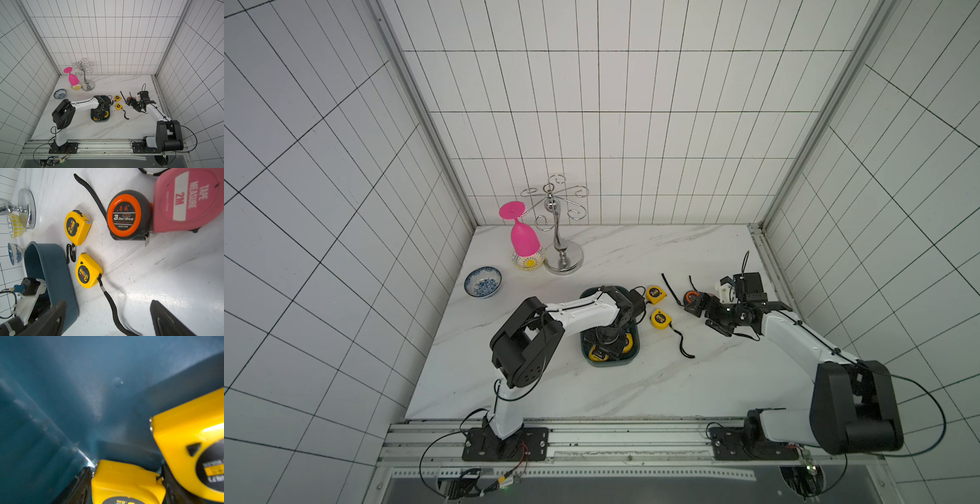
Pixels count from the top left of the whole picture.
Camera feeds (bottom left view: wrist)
Find the left/right offset of the small yellow tape measure @ (127, 484) relative to the tips of the gripper. -> Right: 0.4 centimeters
